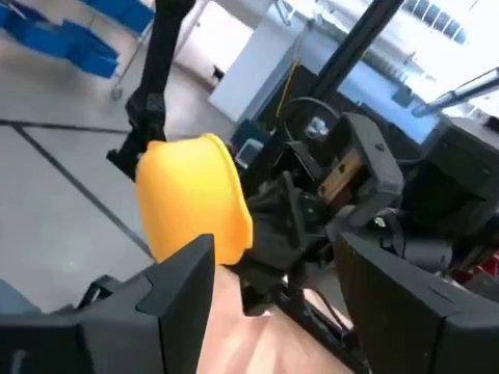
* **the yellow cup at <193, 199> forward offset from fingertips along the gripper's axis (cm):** 6
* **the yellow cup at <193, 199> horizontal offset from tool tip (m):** 0.03 left
